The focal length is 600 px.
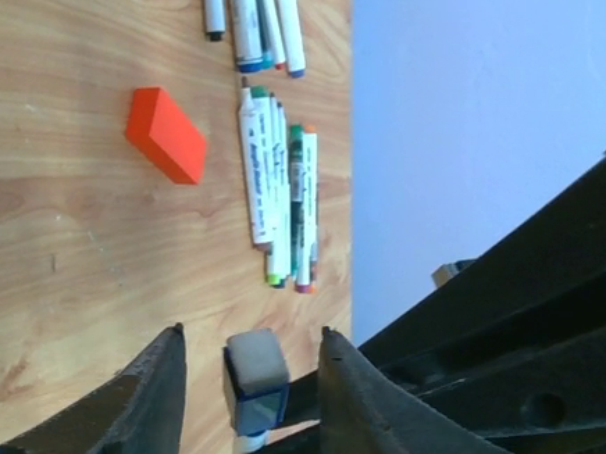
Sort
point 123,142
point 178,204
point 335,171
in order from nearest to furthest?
point 123,142 < point 178,204 < point 335,171

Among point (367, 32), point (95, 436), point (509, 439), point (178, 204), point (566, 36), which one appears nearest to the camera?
point (95, 436)

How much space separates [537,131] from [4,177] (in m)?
0.583

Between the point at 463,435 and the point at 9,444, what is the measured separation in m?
0.063

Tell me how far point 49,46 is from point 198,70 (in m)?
0.118

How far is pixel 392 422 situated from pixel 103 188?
7.47 inches

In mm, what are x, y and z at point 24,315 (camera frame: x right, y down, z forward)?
(-98, 31, 202)

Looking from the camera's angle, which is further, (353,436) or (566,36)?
(566,36)

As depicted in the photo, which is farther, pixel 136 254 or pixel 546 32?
pixel 546 32

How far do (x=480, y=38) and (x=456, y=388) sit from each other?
1.940ft

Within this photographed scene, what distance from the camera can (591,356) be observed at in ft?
0.442

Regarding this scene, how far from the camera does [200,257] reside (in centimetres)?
33.0

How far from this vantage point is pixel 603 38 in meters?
0.638

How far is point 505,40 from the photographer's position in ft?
2.171

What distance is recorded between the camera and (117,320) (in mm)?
256

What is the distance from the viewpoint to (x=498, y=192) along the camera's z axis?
0.670 m

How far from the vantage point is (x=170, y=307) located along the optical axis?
0.981 feet

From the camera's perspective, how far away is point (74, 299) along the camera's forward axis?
228 mm

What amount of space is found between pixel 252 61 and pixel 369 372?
287mm

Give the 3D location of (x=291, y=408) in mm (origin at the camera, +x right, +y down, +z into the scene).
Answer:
(-3, 49, 159)

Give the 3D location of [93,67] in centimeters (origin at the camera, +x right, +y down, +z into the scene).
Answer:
(-8.4, -6.4, 24.0)

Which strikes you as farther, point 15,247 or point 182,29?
point 182,29

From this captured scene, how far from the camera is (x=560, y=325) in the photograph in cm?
14.7
